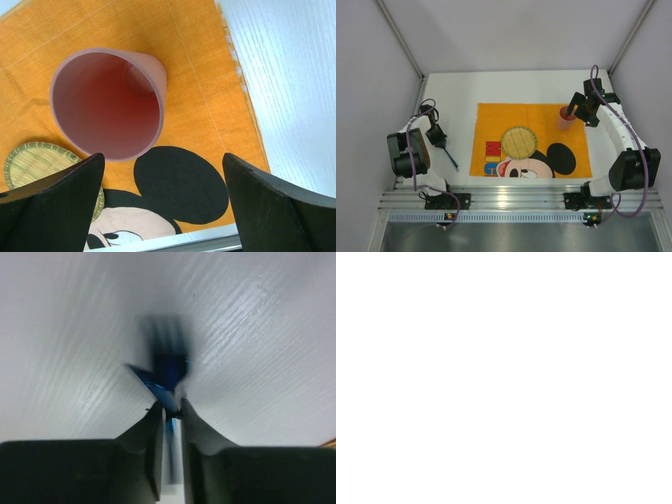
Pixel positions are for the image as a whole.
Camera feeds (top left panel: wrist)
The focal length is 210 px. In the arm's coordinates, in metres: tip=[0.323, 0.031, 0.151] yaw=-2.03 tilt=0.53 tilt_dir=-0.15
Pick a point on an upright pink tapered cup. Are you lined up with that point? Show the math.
Upright pink tapered cup: at (108, 102)
Going straight down, the gripper lands at: (181, 106)
Error right in the image: about -0.071 m
Error up in the image: about 0.019 m
Image right, in the arm's axes = (cos(yaw), sin(yaw)) = (cos(-2.03), sin(-2.03)) = (-0.443, -0.896)
Image up, in the arm's axes = (-sin(yaw), cos(yaw)) = (0.896, -0.443)
Move = error right * image right + error up * image up = -0.071 * (-0.443, -0.896) + 0.019 * (0.896, -0.443) = (0.048, 0.055) m
Target = tip + move = (0.323, 0.031) + (0.048, 0.055) = (0.371, 0.086) m
Length of the move = sqrt(0.048^2 + 0.055^2) = 0.073 m
Lined up (within 0.02 m)? 0.073 >= 0.02, so no
